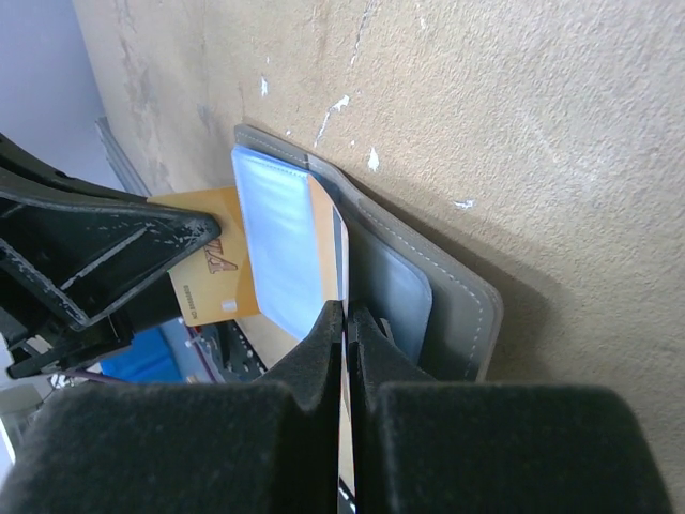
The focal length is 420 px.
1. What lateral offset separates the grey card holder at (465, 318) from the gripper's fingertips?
Right 33 mm.
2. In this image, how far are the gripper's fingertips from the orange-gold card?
About 114 mm.
